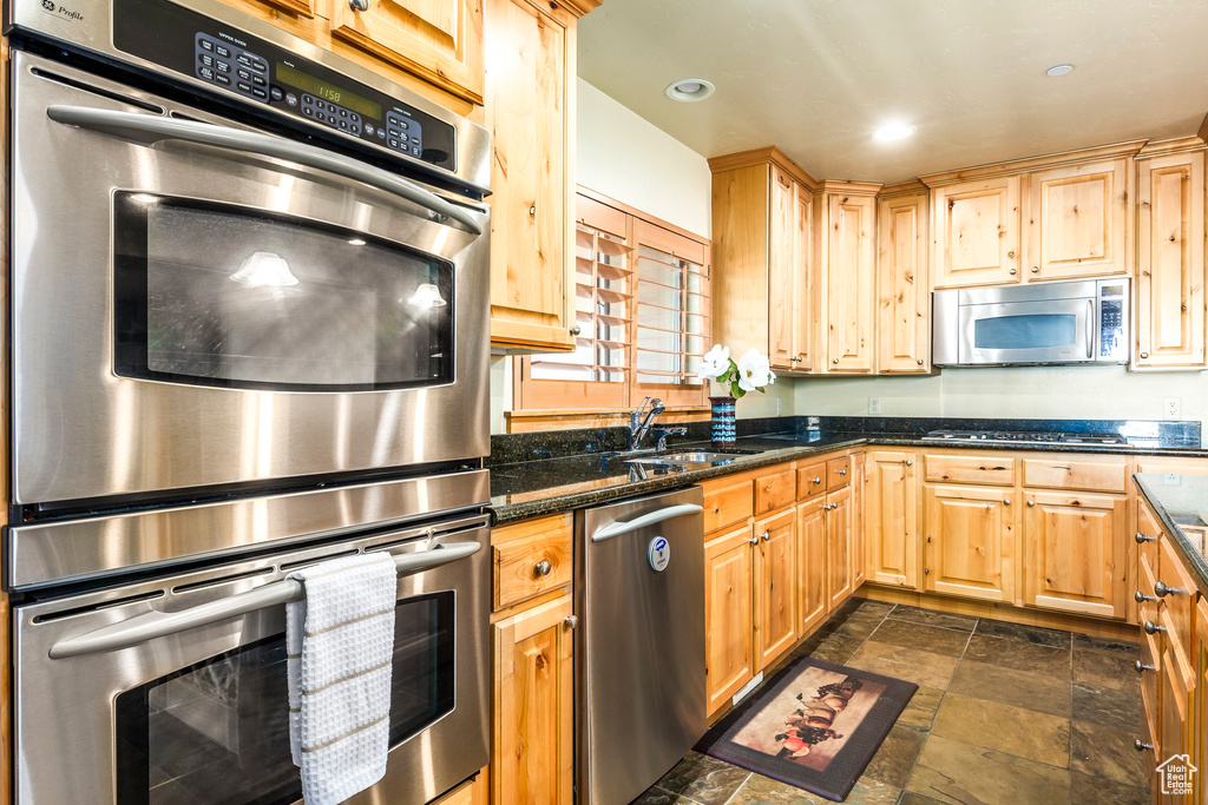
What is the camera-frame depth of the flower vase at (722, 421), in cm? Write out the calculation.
Opposite edges: (722, 396), (724, 447)
Actual size across the view: about 25.3 cm
Size in the image = sqrt((724 - 722)^2 + (447 - 396)^2) = 51 px
Focal length: about 640 px
Distance = focal length * actual size / size in the image = 640 * 25.3 / 51 = 317.5 cm
